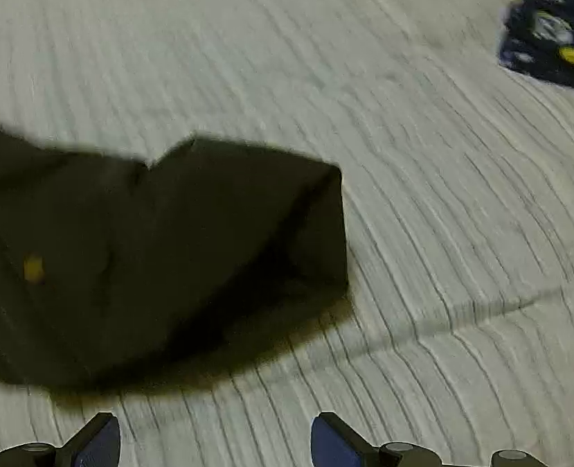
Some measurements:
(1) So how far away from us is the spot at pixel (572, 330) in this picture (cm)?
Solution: 37.5
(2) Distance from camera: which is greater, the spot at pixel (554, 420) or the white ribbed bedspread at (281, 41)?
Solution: white ribbed bedspread at (281, 41)
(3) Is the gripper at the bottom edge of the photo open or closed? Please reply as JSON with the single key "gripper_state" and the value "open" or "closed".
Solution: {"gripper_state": "open"}
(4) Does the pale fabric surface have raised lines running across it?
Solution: Yes, it does.
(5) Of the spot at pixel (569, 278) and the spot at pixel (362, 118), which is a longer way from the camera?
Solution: spot at pixel (362, 118)
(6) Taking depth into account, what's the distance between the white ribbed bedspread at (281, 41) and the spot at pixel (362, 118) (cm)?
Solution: 14.9
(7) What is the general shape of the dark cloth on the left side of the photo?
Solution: A wide, tube-like strip
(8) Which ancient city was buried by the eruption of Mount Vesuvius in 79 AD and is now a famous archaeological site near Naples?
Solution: Pompeii
